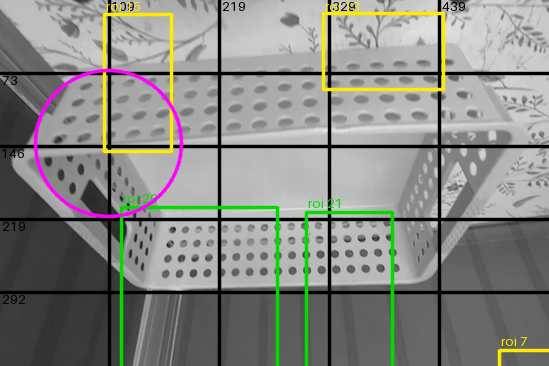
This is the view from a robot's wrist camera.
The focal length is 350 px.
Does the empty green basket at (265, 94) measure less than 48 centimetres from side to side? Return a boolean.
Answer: True
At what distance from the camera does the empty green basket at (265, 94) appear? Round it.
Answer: 21 centimetres.
